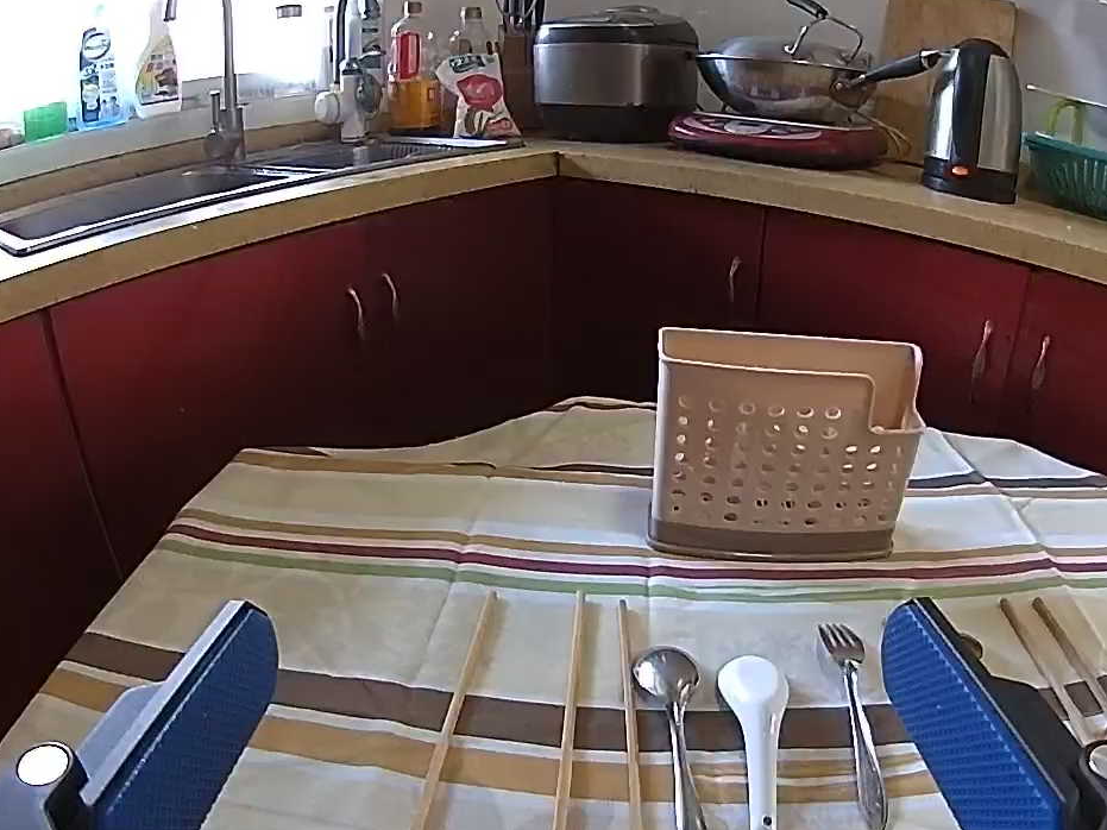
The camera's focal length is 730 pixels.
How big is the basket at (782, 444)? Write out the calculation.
True span ~ 15.9 cm
Edge pixels: (781, 558), (794, 337)
Span in pixels = sqrt((794 - 781)**2 + (558 - 337)**2) = 221 px
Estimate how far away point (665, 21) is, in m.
1.187
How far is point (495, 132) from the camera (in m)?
1.296
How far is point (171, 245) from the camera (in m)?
0.643
